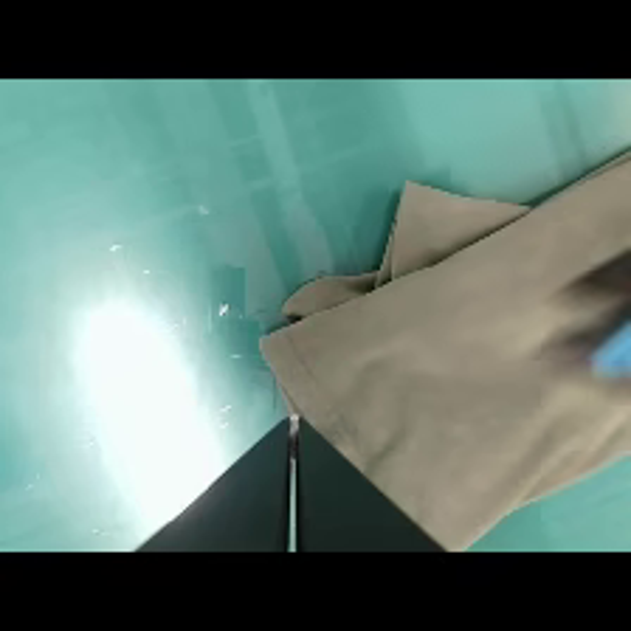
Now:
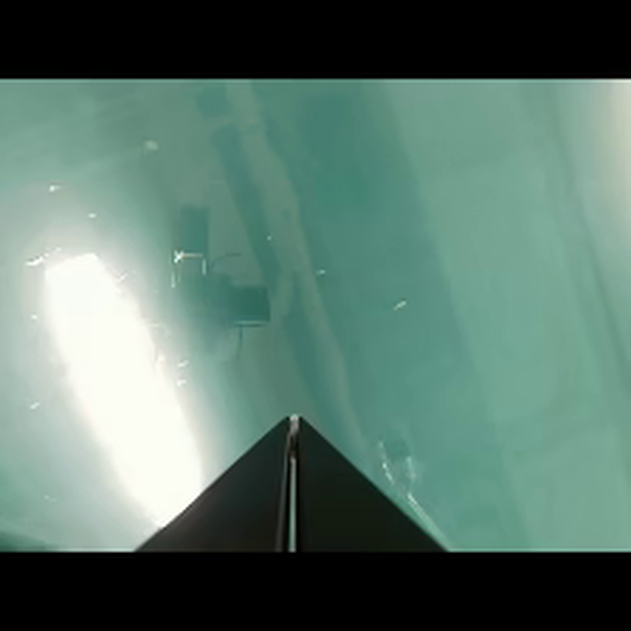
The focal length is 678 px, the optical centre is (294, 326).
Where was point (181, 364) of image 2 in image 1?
[223, 409]
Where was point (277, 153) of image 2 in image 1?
[312, 216]
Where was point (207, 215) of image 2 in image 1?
[247, 271]
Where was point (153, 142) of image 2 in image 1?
[204, 207]
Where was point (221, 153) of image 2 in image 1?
[261, 216]
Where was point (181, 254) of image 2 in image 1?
[226, 307]
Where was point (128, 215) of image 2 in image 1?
[176, 270]
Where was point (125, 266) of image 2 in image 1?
[172, 316]
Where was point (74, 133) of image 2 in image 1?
[132, 197]
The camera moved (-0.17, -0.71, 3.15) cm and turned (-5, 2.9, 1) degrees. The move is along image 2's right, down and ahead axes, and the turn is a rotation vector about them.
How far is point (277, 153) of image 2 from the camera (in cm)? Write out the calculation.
In image 1: (312, 216)
Lens distortion: small
With the camera's turn undone = (312, 216) rotated by (5, -2.9, -1) degrees = (275, 154)
Parallax in x = 275 - 277 = -2 px, too small to triangulate
Depth by eye ≈ 38.7 cm
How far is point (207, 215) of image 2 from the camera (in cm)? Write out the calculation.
In image 1: (247, 271)
Lens distortion: small
With the camera's turn undone = (247, 271) rotated by (5, -2.9, -1) degrees = (210, 212)
Parallax in x = 210 - 207 = 3 px, too small to triangulate
Depth by eye ≈ 38.8 cm
